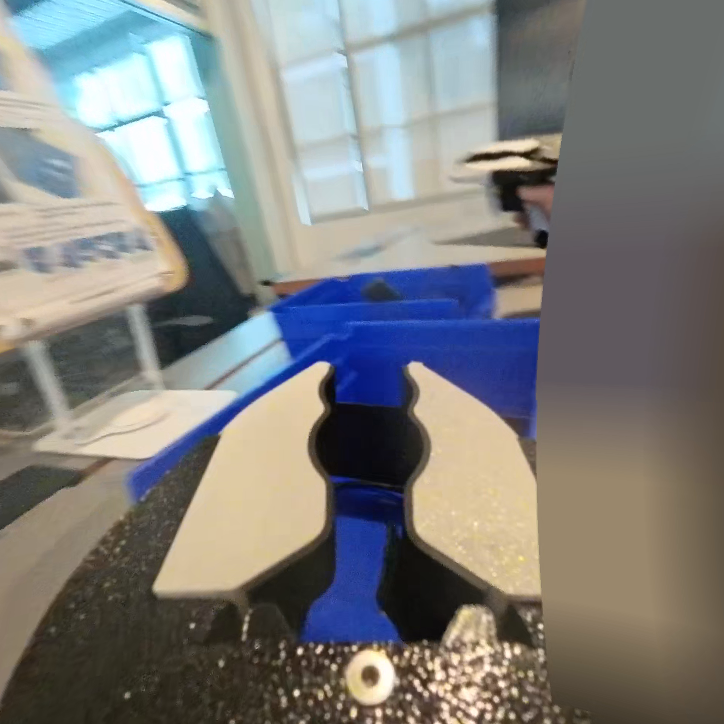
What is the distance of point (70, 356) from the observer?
9.804 feet

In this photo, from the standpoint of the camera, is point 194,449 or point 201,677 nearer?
point 201,677

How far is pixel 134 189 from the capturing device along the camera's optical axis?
598 millimetres

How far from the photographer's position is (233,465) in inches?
3.34

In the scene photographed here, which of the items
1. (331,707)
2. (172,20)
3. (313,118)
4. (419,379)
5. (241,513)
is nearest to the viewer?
(331,707)

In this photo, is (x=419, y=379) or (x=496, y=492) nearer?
(x=496, y=492)

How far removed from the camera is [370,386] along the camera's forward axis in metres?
0.446

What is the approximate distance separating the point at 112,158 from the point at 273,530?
26.78 inches

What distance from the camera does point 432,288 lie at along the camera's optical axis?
70.2 centimetres

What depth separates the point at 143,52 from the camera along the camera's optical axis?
4.442 m

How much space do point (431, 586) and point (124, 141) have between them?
616.9 cm

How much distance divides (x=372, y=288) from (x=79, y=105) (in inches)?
243.30

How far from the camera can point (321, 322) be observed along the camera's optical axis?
0.573 m

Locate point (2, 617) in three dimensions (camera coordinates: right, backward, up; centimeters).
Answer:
(-25.4, -27.3, -18.3)

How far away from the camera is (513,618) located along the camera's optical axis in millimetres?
58

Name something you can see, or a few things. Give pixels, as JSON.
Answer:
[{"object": "blue bin", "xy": [457, 372]}]

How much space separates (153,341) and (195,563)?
1.268 meters

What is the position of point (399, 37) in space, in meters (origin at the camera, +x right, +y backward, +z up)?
(0.333, -3.762, 2.758)
